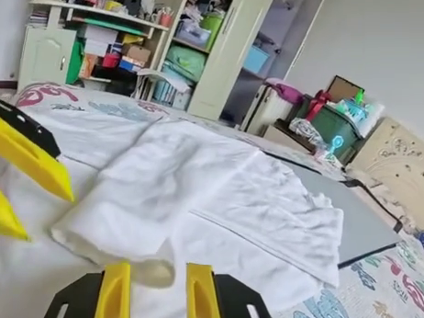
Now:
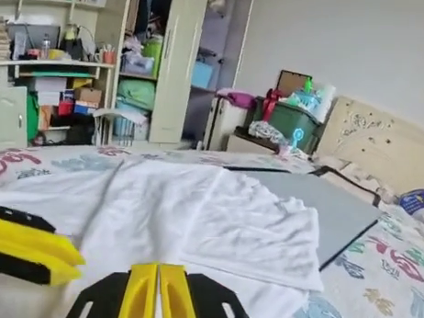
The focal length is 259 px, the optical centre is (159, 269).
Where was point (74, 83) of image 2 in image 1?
[125, 38]
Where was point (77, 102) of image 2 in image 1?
[124, 57]
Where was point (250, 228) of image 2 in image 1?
[278, 208]
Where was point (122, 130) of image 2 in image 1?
[162, 95]
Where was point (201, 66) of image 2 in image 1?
[256, 51]
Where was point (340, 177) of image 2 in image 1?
[369, 195]
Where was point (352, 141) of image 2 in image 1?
[389, 163]
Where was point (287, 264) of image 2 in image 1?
[309, 251]
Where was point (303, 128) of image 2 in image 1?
[343, 137]
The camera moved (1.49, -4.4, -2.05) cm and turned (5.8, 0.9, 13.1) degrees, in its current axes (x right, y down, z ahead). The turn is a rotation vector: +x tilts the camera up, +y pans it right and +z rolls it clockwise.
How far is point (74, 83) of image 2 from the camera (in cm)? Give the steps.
Same point in image 1: (125, 38)
Lens distortion: too large to triangulate
Depth by eye ≈ 285.0 cm
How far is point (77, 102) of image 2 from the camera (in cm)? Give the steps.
Same point in image 1: (124, 57)
Lens distortion: too large to triangulate
Depth by eye ≈ 282.2 cm
